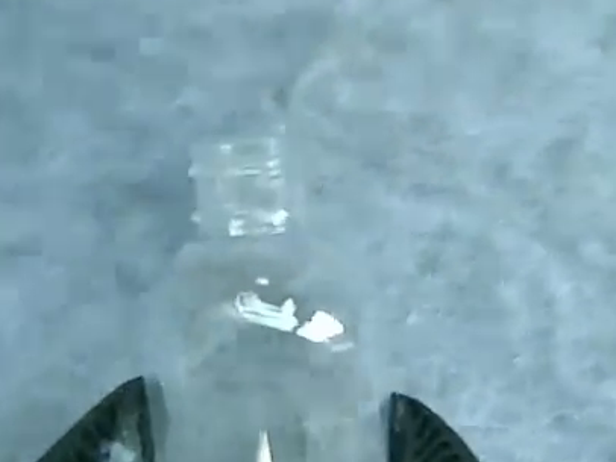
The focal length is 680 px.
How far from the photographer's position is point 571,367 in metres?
0.146

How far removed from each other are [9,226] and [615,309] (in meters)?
0.122

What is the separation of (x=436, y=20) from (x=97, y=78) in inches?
2.49

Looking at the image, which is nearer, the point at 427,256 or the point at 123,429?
the point at 123,429

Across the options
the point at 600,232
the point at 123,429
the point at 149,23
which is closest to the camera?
the point at 123,429

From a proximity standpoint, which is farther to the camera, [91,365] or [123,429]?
[91,365]

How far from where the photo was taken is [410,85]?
13.3 centimetres

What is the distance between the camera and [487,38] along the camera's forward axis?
0.443 feet

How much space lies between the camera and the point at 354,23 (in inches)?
5.12

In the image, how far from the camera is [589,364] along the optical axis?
0.481 feet

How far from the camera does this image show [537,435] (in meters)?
0.146

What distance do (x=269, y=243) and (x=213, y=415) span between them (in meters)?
0.035

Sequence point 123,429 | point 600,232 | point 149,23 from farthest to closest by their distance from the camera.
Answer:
point 600,232
point 149,23
point 123,429

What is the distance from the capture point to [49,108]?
0.400 feet

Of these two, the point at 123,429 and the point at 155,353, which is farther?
the point at 155,353

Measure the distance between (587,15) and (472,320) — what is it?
0.063 m

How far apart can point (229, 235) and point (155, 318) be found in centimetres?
2.1

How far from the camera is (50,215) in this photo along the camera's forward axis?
12.4 cm

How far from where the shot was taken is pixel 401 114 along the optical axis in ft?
0.438

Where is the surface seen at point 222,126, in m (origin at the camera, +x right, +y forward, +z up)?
(-0.016, 0.128, 0.019)

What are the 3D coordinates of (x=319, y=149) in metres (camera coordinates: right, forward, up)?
(0.002, 0.132, 0.016)

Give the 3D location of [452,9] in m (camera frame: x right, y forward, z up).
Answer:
(0.027, 0.133, 0.041)
